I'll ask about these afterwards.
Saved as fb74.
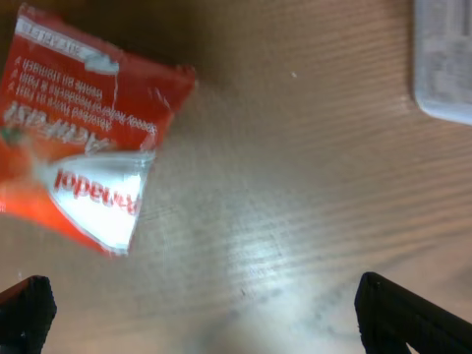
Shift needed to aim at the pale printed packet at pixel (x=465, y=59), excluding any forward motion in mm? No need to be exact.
Right: 111 mm, up: 59 mm.
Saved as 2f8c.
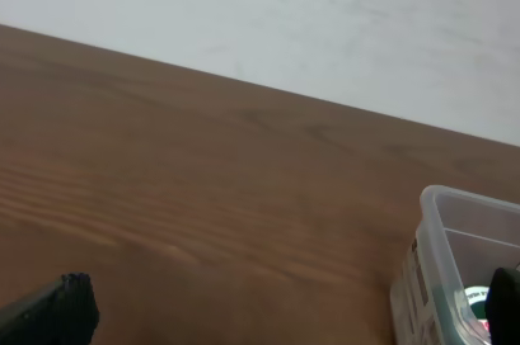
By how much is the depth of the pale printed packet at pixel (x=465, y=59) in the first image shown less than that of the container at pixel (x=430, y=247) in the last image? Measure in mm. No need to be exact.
120 mm.
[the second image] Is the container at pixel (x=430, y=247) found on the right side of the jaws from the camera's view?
Yes.
